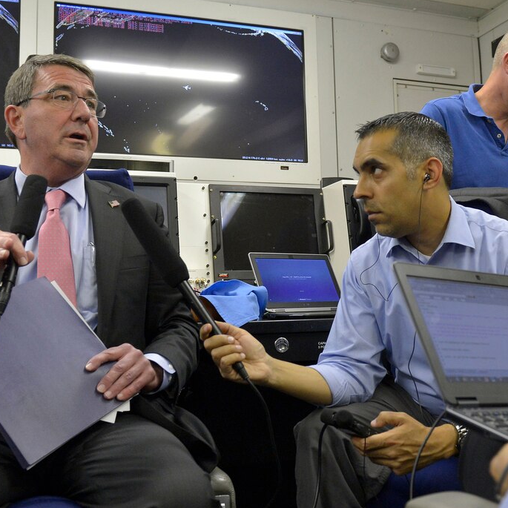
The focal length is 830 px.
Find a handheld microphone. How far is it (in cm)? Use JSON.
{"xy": [169, 264], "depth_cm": 133.0}
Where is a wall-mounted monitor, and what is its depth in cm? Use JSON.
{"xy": [190, 83], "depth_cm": 333.5}
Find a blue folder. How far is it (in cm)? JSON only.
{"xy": [30, 367], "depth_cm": 133.9}
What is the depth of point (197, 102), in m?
3.328
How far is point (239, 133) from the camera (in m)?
3.354
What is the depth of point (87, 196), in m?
1.721
